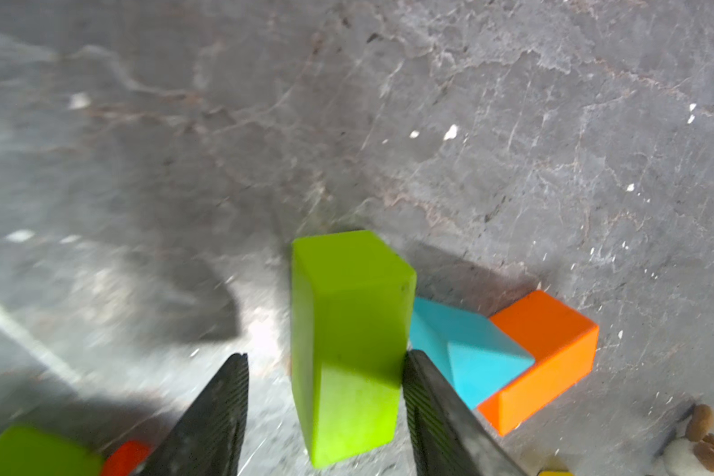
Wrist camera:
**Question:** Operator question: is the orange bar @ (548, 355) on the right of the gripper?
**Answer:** Yes.

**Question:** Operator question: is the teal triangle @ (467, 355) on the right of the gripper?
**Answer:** Yes.

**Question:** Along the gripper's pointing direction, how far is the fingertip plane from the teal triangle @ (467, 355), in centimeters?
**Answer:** 0.8 centimeters.

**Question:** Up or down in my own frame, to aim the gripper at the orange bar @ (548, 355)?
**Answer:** Down.

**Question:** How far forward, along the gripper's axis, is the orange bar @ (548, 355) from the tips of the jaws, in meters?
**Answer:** 0.024 meters.

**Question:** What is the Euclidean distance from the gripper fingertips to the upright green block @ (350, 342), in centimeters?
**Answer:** 2.1 centimeters.

